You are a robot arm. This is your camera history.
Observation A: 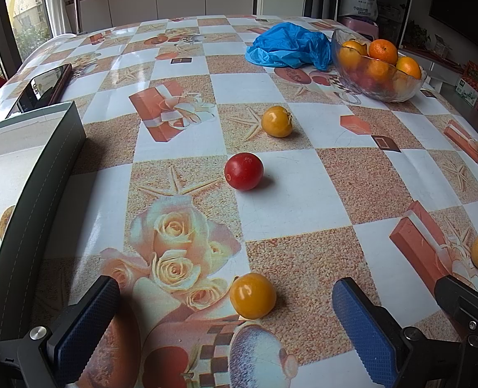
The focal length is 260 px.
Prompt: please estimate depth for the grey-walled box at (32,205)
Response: 4.2 in

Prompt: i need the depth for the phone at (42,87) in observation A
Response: 9.6 in

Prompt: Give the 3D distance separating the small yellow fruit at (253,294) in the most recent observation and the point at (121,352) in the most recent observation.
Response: 2.6 in

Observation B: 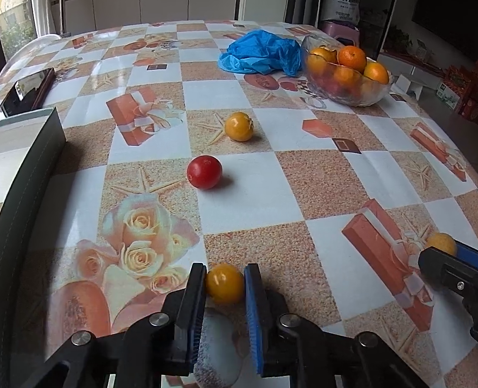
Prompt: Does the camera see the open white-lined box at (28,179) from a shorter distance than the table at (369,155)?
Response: yes

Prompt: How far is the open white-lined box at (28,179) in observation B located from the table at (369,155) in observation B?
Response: 10.9 in

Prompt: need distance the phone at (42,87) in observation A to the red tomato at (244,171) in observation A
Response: 12.2 in

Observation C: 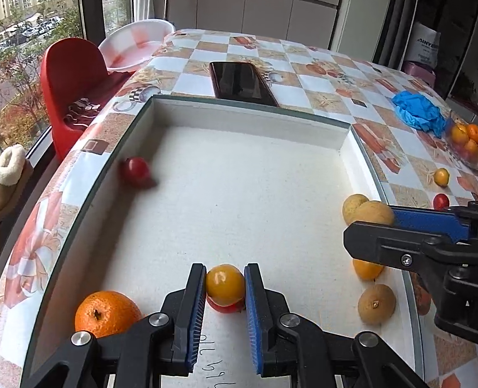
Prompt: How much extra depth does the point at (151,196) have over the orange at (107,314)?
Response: 3.7 in

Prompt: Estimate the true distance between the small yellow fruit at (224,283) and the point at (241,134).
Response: 7.2 in

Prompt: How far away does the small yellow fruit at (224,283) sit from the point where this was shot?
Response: 4.3 in

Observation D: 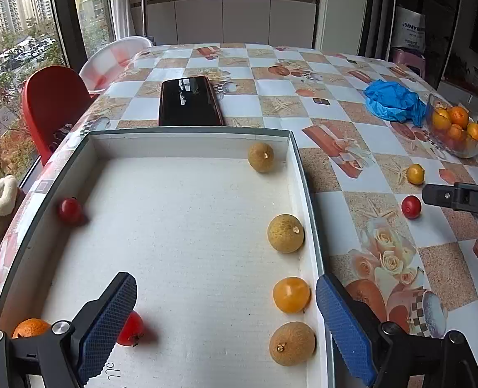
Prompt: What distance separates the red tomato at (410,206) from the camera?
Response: 8.0 in

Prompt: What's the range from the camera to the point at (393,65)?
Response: 22.7 in

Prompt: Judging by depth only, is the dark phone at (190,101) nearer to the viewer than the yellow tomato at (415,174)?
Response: no

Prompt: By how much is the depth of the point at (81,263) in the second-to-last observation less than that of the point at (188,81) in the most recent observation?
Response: 9.4 in

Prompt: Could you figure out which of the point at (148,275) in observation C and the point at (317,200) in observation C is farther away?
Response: the point at (317,200) in observation C

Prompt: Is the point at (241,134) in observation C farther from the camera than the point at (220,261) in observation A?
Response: yes

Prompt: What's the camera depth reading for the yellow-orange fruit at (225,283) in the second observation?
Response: 4.3 in

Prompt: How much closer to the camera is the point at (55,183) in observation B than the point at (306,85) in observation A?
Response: 3.7 in

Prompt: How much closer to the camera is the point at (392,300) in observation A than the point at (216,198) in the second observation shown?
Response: 2.1 in

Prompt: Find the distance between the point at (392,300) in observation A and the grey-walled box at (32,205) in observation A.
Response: 7.9 in

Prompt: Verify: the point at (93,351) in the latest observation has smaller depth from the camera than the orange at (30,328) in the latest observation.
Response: yes

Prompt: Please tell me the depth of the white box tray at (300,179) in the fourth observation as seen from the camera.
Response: 7.6 in

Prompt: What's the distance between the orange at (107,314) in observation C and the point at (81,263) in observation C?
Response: 2.1 in

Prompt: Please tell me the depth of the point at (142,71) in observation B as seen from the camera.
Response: 11.2 in

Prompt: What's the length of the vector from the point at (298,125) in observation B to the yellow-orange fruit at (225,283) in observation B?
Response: 6.8 in

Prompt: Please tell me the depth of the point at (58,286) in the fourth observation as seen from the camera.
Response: 5.9 in

